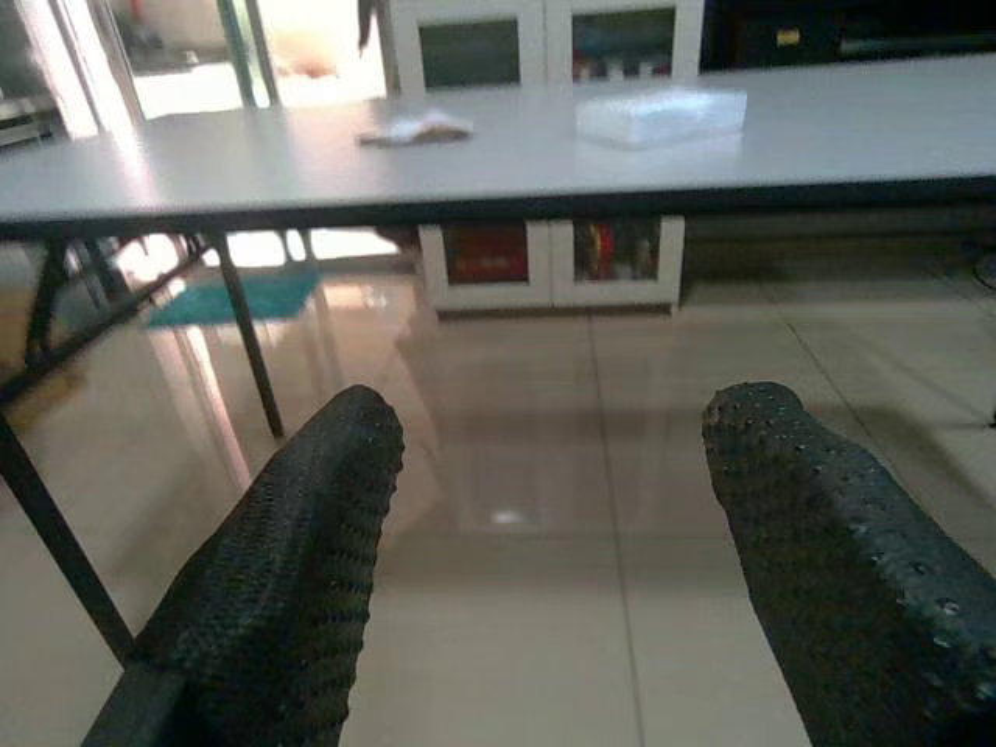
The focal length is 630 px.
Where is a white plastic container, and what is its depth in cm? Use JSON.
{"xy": [662, 115], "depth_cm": 58.8}
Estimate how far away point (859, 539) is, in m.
0.063
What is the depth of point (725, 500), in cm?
9.9
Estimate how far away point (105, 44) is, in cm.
150.9
